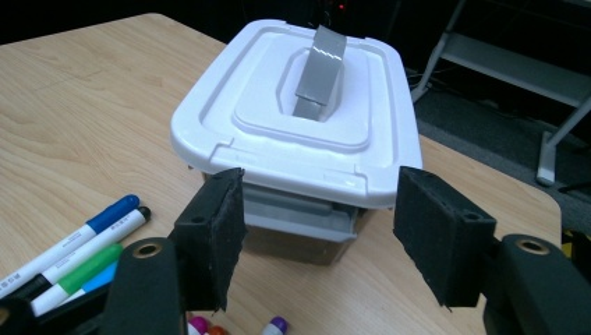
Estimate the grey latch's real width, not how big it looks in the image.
2.4 centimetres
